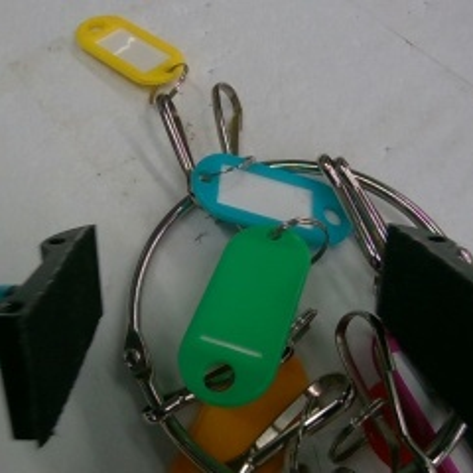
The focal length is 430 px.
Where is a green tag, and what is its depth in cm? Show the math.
Location: (239, 326)
Edges: (202, 301), (288, 330)
Size in pixels = √((288 − 202)² + (330 − 301)²) = 91 px
Real size ≈ 2.0 cm
Distance from the camera = focal length × real size / size in pixels = 430 × 2.0 / 91 = 9.5 cm
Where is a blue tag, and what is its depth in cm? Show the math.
Location: (251, 194)
Edges: (192, 179), (345, 217)
Size in pixels = √((345 − 192)² + (217 − 179)²) = 158 px
Real size ≈ 4.5 cm
Distance from the camera = focal length × real size / size in pixels = 430 × 4.5 / 158 = 12.2 cm
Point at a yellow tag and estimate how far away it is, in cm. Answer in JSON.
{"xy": [133, 52], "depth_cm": 15.6}
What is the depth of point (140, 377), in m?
0.105
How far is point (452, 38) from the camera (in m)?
0.158
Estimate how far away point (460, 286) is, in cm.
6.9
